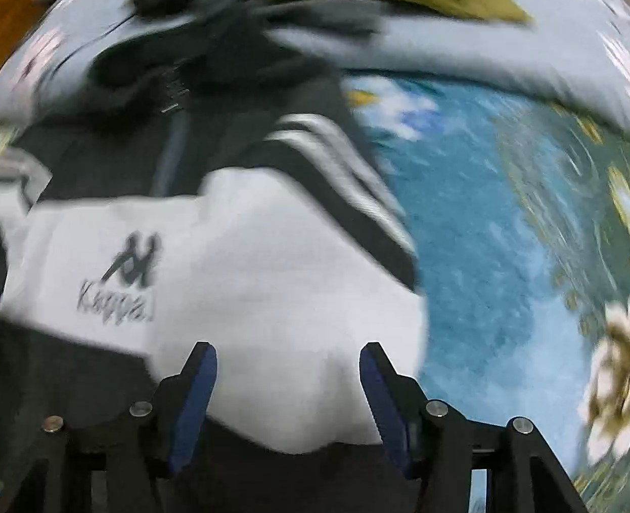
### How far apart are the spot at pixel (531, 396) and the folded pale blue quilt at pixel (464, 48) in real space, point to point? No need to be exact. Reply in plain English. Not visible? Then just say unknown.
The spot at pixel (531, 396) and the folded pale blue quilt at pixel (464, 48) are 31 centimeters apart.

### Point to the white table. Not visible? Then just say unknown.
unknown

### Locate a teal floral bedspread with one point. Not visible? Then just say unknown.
(505, 245)

